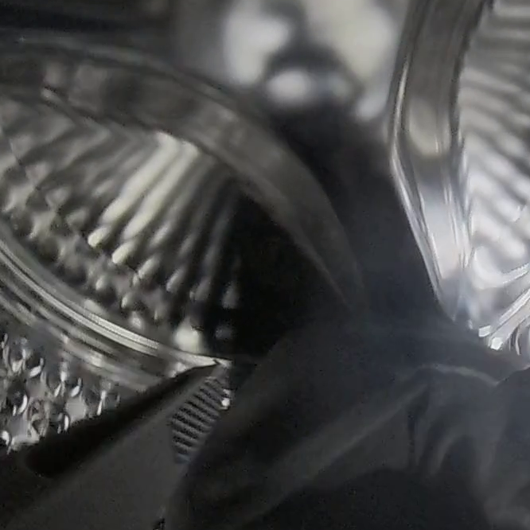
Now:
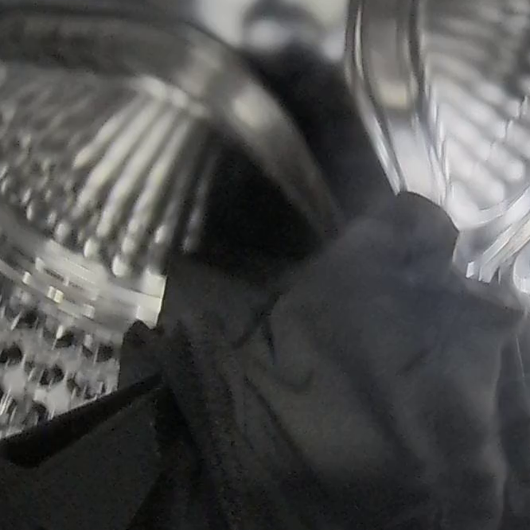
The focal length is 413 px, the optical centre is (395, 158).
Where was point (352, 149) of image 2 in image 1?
[381, 212]
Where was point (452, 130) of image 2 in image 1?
[475, 185]
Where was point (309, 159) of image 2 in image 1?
[333, 219]
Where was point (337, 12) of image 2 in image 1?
[374, 72]
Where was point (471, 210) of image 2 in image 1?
[493, 272]
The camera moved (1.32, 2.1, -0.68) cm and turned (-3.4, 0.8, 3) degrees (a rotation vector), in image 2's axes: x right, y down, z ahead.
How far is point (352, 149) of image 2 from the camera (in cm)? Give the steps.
Same point in image 1: (381, 212)
Lens distortion: small
Without the rotation = (381, 212) rotated by (3.4, -0.8, -3) degrees = (378, 188)
Parallax in y = 188 - 149 = 39 px
Pixels from centre = 188 - 158 = 30 px
Depth = (focal length * move down - pixels from centre * move ahead) / parallax = (413 * 2.1 - 30 * (-0.68)) / 39 = (867.3 - (-20.4)) / 39 = 887.7 / 39 = 22.8 cm
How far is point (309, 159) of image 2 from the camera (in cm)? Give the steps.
Same point in image 1: (333, 219)
Lens distortion: small
Without the rotation = (333, 219) rotated by (3.4, -0.8, -3) degrees = (330, 198)
Parallax in y = 198 - 159 = 39 px
Pixels from centre = 198 - 158 = 40 px
Depth = (focal length * move down - pixels from centre * move ahead) / parallax = (413 * 2.1 - 40 * (-0.68)) / 39 = (867.3 - (-27.2)) / 39 = 894.5 / 39 = 22.9 cm
